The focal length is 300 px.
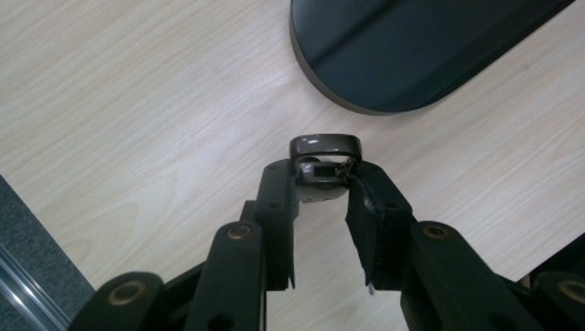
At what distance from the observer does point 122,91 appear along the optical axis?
24.0 cm

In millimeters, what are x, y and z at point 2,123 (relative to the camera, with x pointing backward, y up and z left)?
(-238, 34, 232)

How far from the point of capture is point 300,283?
0.26 meters

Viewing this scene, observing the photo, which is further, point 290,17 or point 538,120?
point 538,120

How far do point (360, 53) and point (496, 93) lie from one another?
122 mm

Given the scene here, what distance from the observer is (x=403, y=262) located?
7.9cm

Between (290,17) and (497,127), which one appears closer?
(290,17)

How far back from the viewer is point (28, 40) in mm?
234

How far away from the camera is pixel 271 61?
0.24 m

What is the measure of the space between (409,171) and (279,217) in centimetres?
20.5

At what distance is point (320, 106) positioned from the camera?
0.810ft

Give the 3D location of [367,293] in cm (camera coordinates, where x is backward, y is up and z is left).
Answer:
(-25.9, -11.0, -6.5)

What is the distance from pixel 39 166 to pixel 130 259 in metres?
0.10

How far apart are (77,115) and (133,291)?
0.24m

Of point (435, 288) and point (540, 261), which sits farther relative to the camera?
point (540, 261)

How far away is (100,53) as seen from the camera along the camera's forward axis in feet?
0.78

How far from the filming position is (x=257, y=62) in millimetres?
242

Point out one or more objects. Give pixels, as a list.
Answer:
- small dark brown key fob (324, 157)
